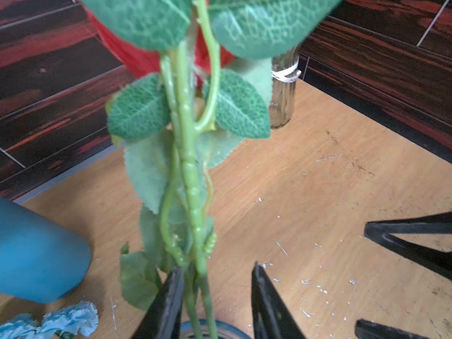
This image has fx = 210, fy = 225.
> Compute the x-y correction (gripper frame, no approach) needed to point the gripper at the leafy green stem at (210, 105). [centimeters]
It's 0.1 cm left and 6.9 cm up.
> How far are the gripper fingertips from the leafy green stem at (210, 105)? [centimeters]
Estimated at 7.0 cm.
